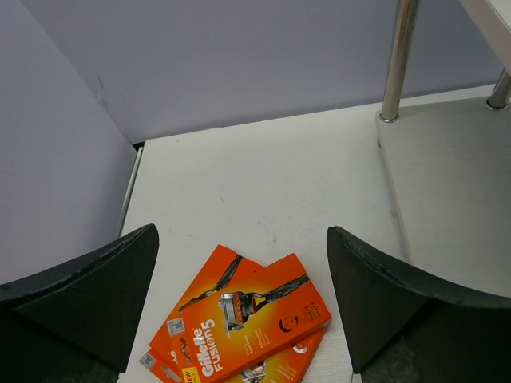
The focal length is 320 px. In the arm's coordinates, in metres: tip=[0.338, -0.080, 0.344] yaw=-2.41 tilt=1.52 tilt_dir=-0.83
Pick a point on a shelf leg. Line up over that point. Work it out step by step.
Shelf leg: pixel (396, 69)
Spot straight below the gripper: (299, 349)
Offset right in the image: about 0.170 m
Offset up in the image: about 0.326 m
Image right, in the arm's axes = (cos(yaw), sin(yaw)) = (cos(-2.41), sin(-2.41)) = (-0.744, -0.668)
Image up, in the arm's axes = (-sin(yaw), cos(yaw)) = (0.668, -0.744)
Move = offset right * image right + offset up * image up = 0.170 * (-0.744, -0.668) + 0.326 * (0.668, -0.744) = (0.091, -0.356) m
New position = tip + move = (0.338, -0.080) + (0.091, -0.356) = (0.429, -0.436) m
Distance to move = sqrt(0.091^2 + (-0.356)^2) = 0.367 m
Lined up before moving (within 0.02 m)? 0.367 >= 0.02, so no
